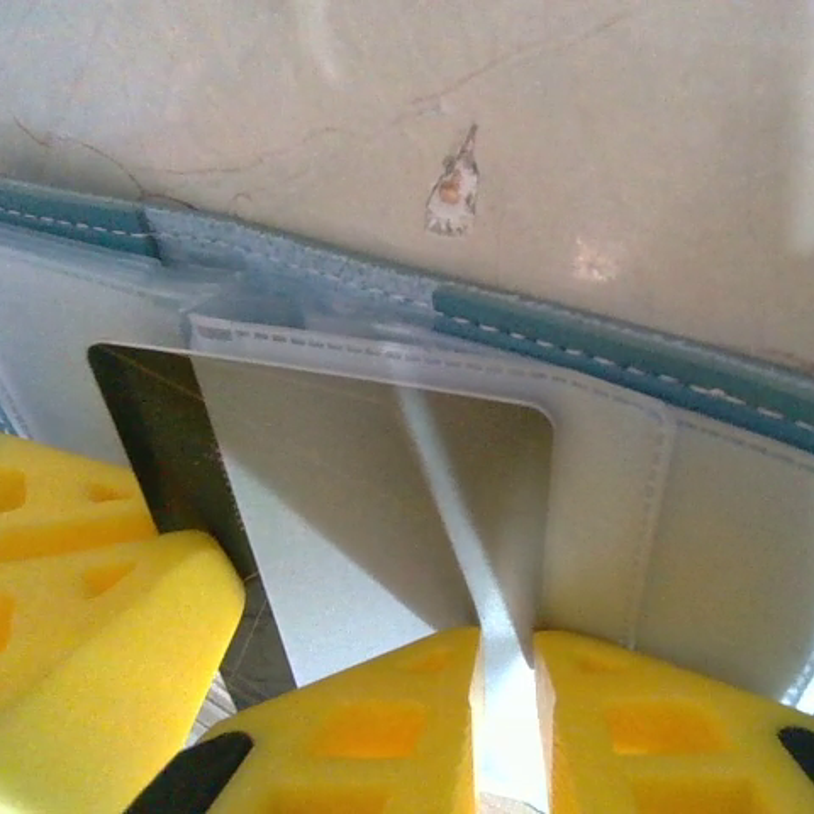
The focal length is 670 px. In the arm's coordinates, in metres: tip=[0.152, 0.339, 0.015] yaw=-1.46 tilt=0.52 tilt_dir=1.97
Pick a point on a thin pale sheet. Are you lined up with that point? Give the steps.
Thin pale sheet: pixel (450, 509)
Spot straight below the gripper: (511, 660)
Error right in the image ≈ -0.007 m
Error up in the image ≈ 0.028 m
Image right, in the arm's axes = (cos(yaw), sin(yaw)) = (cos(-1.46), sin(-1.46)) = (0.111, -0.994)
Image up, in the arm's axes = (-sin(yaw), cos(yaw)) = (0.994, 0.111)
Move = error right · image right + error up · image up = -0.007 · (0.111, -0.994) + 0.028 · (0.994, 0.111) = (0.027, 0.010) m
New position = tip + move = (0.152, 0.339) + (0.027, 0.010) = (0.179, 0.349) m
Distance to move = √(0.027² + 0.010²) = 0.029 m
Lined up (within 0.02 m)? 0.029 ≥ 0.02, so no
